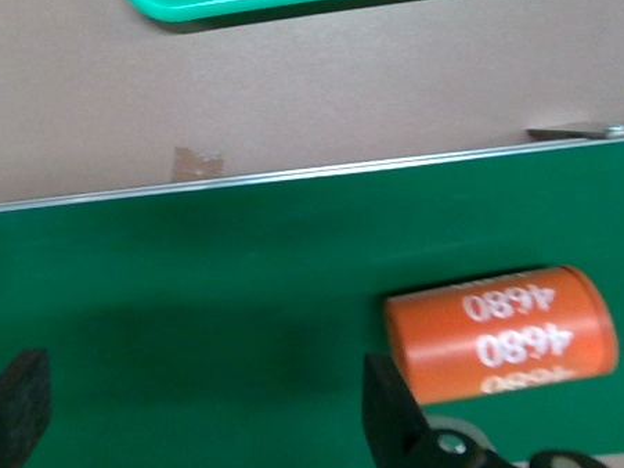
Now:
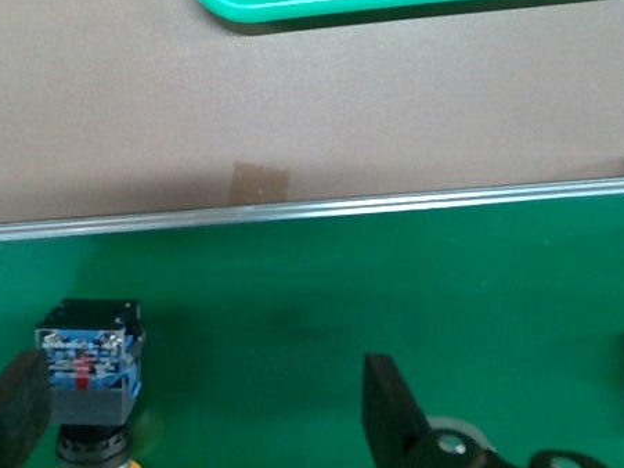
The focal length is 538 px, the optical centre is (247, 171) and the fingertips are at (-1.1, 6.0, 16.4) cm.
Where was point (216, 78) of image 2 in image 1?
[155, 72]
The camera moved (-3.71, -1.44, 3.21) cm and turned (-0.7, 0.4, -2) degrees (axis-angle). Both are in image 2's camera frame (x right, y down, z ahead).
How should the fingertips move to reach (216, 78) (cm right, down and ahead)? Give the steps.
In image 1: (155, 72)
Lens distortion: small
Without the rotation = (155, 72) rotated by (0.7, -0.4, 2) degrees = (155, 62)
Disparity in x = 155 − 216 = -61 px
Pixels from centre = 155 − 247 = -92 px
Depth = (focal length × move right − pixels from centre × move ahead) ÷ disparity = (538 × (-3.71) − (-92) × 3.21) ÷ (-61) = (-1995.98 − (-295.32)) ÷ (-61) = -1700.66 ÷ (-61) = 27.9 cm
Right of the camera = (x − centre x) × depth ÷ focal length = (216 − 247) × 27.9 ÷ 538 = -1.6 cm
Down from the camera = (y − centre y) × depth ÷ focal length = (78 − 171) × 27.9 ÷ 538 = -4.8 cm
From the fingertips = (right, down, depth) − fingertips = (-1.6, -4.8, 27.9) − (-1.1, 6.0, 16.4) = (-0.5, -10.8, 11.5) cm
Would closing now pinch that exact spot? no
